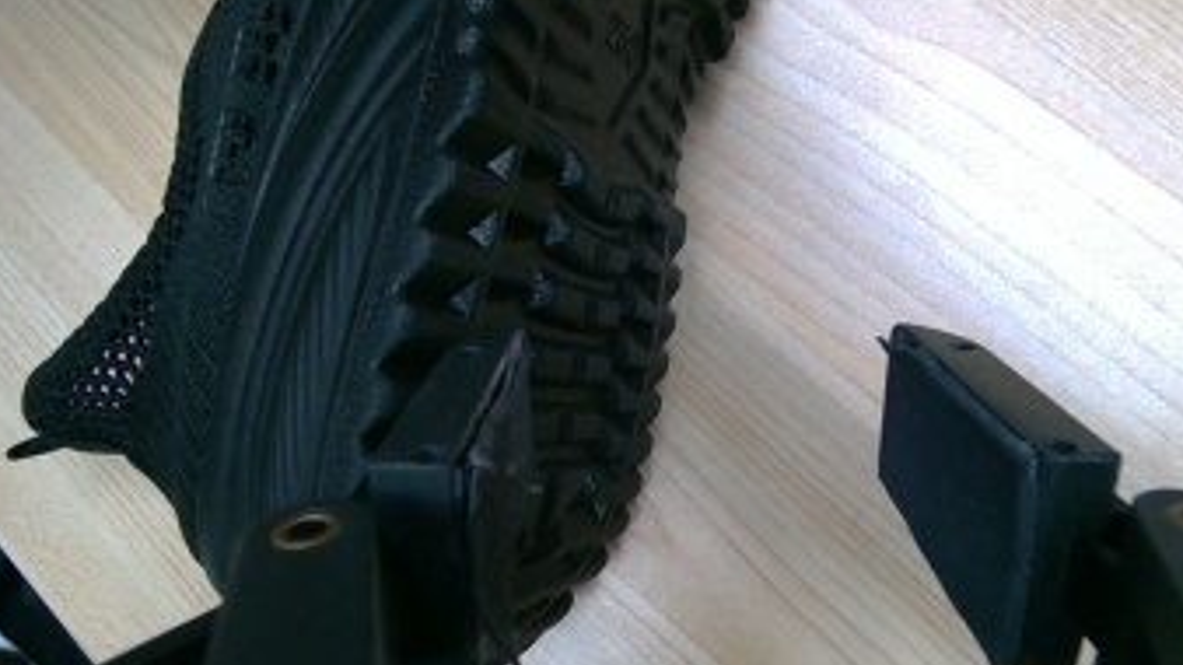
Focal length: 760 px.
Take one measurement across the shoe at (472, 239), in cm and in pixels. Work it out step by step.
Actual size ≈ 10.0 cm
Endpoints: (178, 164), (673, 291)
Apparent size = √((673 − 178)² + (291 − 164)²) = 511 px
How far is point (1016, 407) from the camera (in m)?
0.078
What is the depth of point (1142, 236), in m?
0.163
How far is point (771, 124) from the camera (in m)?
0.178
